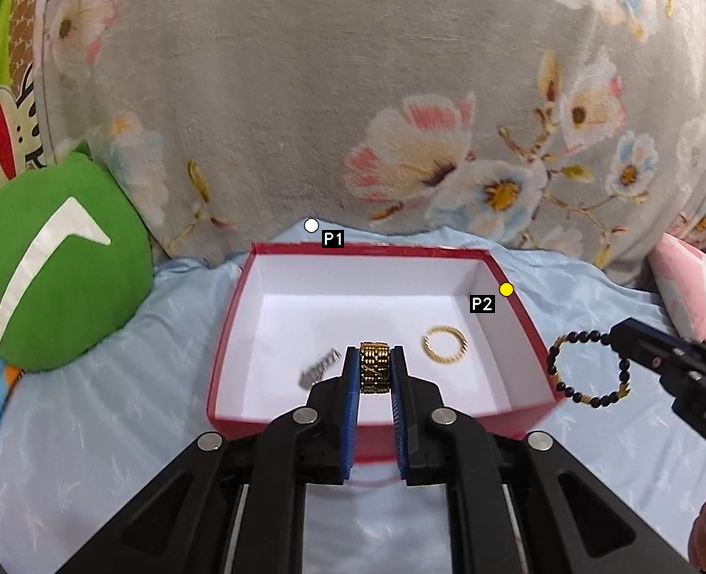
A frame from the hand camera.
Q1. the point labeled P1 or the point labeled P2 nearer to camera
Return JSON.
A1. {"result": "point labeled P2"}

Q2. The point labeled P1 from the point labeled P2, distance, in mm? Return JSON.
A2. {"result_mm": 302}

